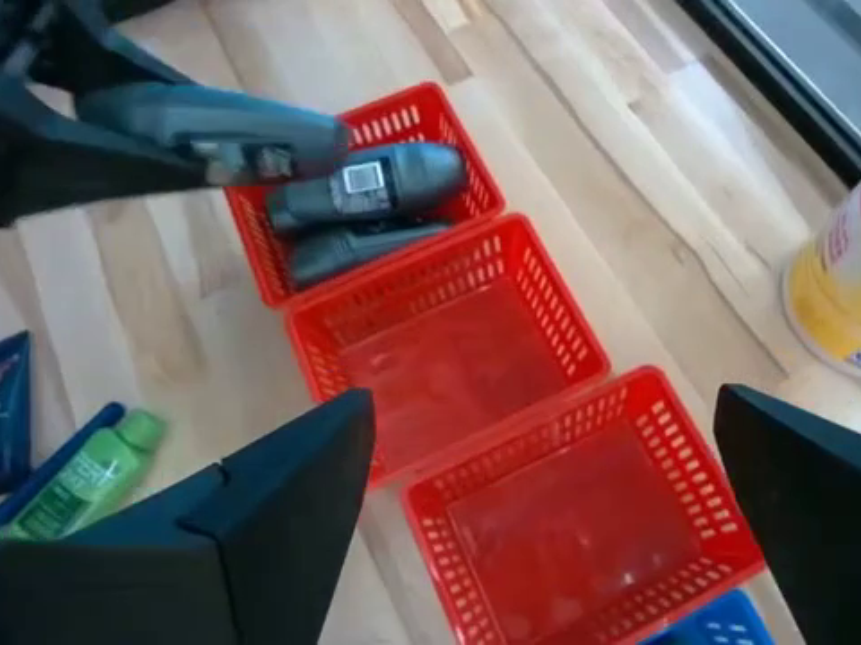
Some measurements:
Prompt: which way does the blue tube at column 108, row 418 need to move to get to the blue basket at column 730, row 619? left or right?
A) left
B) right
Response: B) right

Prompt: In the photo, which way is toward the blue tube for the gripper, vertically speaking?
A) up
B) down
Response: B) down

